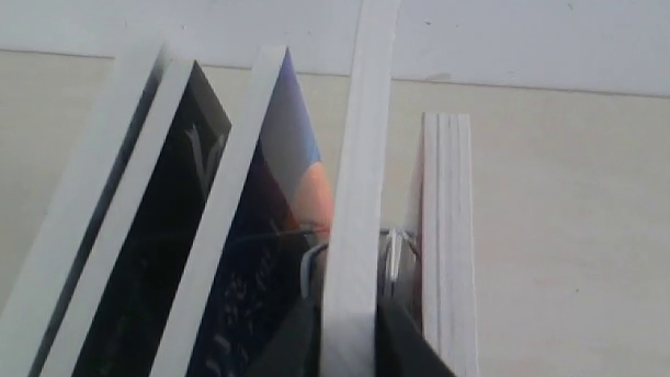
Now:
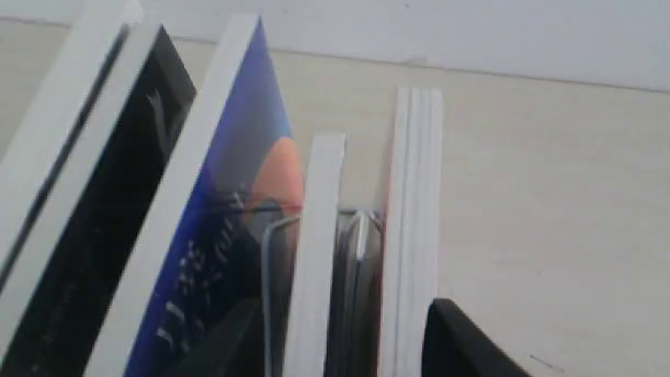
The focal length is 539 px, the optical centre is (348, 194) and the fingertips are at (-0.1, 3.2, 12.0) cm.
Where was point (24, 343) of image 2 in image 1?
out of view
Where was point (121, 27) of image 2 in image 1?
[155, 65]
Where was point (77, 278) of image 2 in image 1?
[127, 312]
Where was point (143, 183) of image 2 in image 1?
[184, 216]
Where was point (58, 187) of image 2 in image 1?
[107, 222]
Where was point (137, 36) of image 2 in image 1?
[172, 73]
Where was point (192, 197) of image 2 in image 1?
[233, 228]
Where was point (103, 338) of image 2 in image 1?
[156, 368]
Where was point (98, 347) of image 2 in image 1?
out of view
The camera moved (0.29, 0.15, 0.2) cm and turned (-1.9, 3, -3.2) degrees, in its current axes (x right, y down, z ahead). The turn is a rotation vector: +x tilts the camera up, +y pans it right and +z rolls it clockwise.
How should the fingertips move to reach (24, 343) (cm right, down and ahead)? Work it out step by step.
In image 1: out of view, so can't triangulate
Estimated depth: about 16.0 cm
Right of the camera = (x - centre x) * depth / focal length = (24 - 348) * 16.0 / 539 = -9.6 cm
Down from the camera = (y - centre y) * depth / focal length = (343 - 194) * 16.0 / 539 = 4.4 cm
From the fingertips = (right, down, depth) - fingertips = (-9.6, 4.4, 16.0) - (-0.1, 3.2, 12.0) = (-9.5, 1.2, 4.0) cm
If I closed now, would that point be between the fingertips? no
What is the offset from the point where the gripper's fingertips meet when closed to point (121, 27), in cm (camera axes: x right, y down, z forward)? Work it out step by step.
In image 1: (155, 65)
Lens distortion: small
Without the rotation = (155, 65) rotated by (1.9, -3, 3.2) degrees = (129, 31)
Disparity in x = 129 - 121 = 8 px, too small to triangulate
Estimated depth: about 20.9 cm
Right of the camera = (x - centre x) * depth / focal length = (121 - 348) * 20.9 / 539 = -8.8 cm
Down from the camera = (y - centre y) * depth / focal length = (27 - 194) * 20.9 / 539 = -6.5 cm
From the fingertips = (right, down, depth) - fingertips = (-8.8, -6.5, 20.9) - (-0.1, 3.2, 12.0) = (-8.7, -9.7, 8.9) cm
If I closed now, would that point be between the fingertips? no
